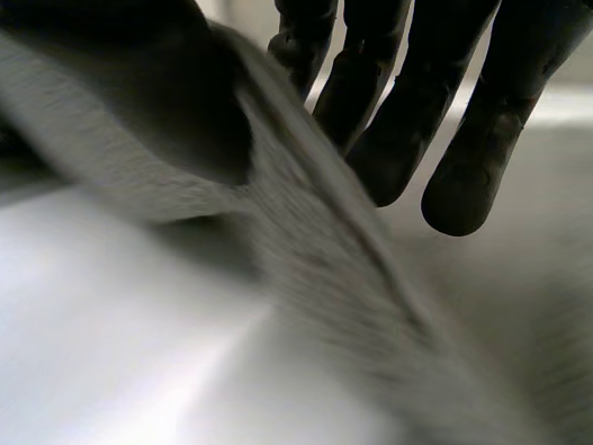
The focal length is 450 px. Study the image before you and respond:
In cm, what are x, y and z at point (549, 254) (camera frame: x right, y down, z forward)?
(10.6, 1.3, 17.9)

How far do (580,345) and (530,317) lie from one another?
0.058 ft

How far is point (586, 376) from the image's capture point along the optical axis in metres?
0.125

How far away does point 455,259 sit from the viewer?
18.4cm

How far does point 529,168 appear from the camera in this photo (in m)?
0.260

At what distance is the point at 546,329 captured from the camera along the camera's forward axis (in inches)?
5.64

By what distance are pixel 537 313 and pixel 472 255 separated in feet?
0.132

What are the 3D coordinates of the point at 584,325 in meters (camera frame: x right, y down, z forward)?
(0.097, 0.034, 0.143)

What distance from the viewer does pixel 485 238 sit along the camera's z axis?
195 millimetres

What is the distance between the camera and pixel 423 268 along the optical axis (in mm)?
180

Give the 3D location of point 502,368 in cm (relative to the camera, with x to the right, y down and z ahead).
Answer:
(6.3, 4.5, 13.2)

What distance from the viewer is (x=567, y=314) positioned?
14.8 cm

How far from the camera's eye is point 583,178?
0.797ft

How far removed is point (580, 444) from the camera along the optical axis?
10.8cm

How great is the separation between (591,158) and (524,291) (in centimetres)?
16.3
